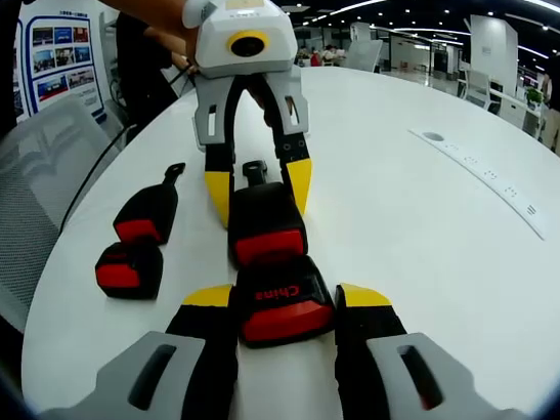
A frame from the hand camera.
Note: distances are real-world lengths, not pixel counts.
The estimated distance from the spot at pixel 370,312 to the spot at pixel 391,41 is 6.873 m.
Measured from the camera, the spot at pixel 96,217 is 0.205 m away.
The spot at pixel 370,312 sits 0.077 m from the camera.
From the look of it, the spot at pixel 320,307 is 0.094 m from the camera.
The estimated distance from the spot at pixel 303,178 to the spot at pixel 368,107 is 0.377 m.
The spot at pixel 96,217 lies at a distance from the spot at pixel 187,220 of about 0.149 m.
